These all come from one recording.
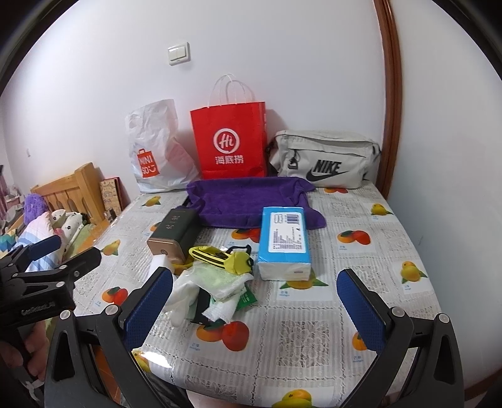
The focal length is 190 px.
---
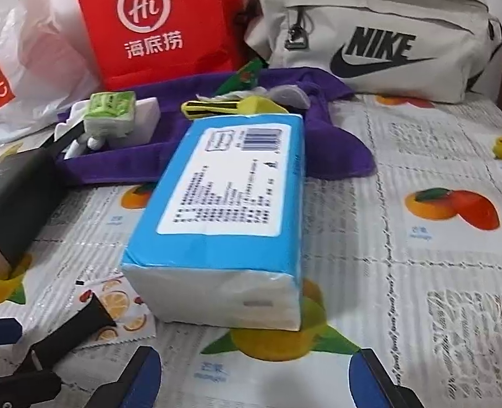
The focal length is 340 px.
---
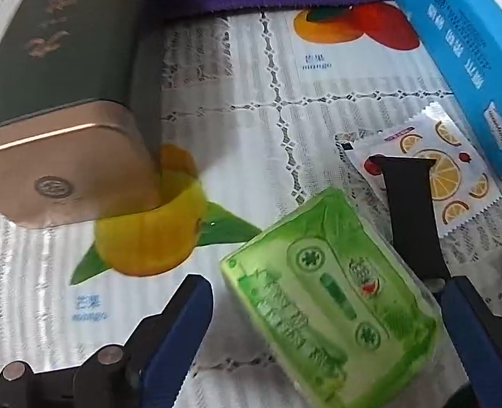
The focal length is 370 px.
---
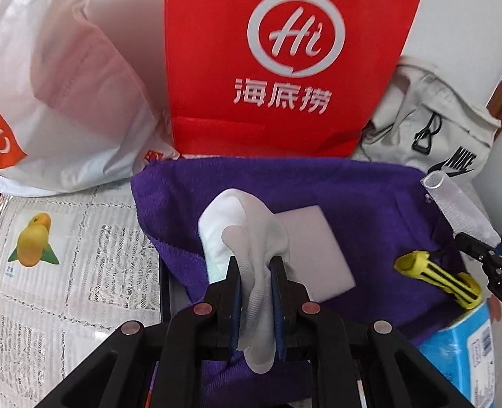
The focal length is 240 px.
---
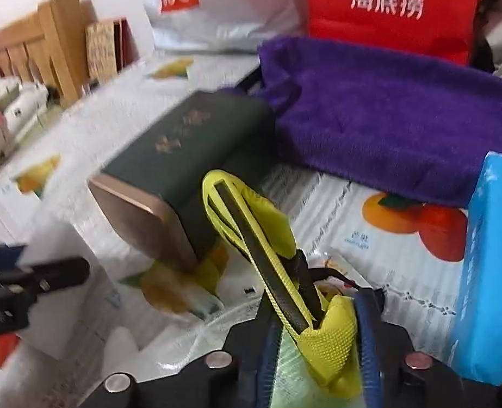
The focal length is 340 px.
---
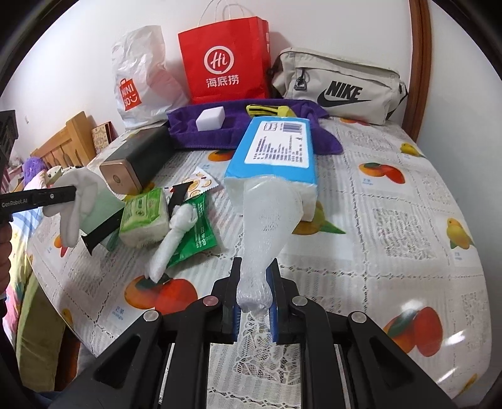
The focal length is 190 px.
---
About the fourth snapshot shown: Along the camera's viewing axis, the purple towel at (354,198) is 10.3in out.
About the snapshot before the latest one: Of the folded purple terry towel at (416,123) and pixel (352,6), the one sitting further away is pixel (352,6).
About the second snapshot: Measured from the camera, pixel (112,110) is 13.4in away.
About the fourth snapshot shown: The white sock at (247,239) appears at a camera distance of 4.2in.
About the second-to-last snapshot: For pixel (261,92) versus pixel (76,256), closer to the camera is pixel (76,256).
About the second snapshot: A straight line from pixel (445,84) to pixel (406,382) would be 16.4in long.
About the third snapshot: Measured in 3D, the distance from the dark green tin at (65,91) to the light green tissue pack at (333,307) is 4.5in.
